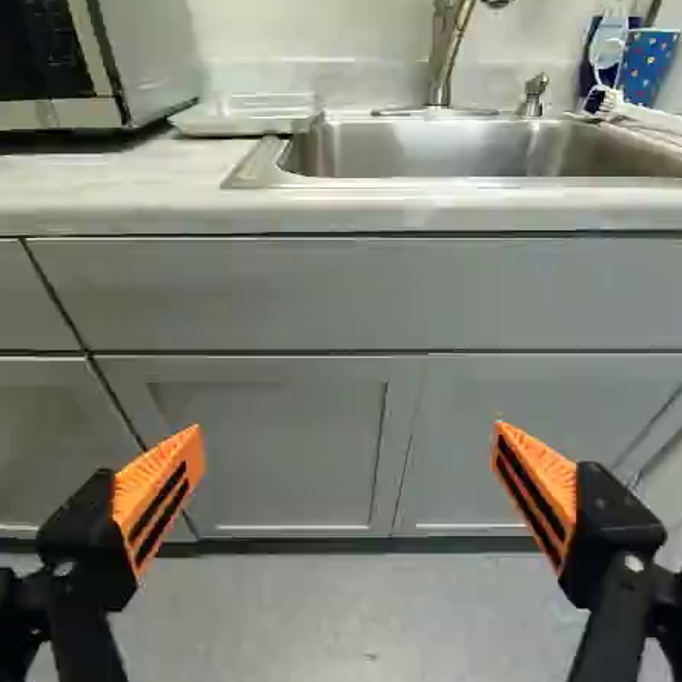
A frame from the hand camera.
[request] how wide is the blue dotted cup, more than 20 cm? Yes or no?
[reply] no
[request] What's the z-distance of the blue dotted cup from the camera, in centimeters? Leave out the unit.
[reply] 61.8
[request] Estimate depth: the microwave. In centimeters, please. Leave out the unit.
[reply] 43.3
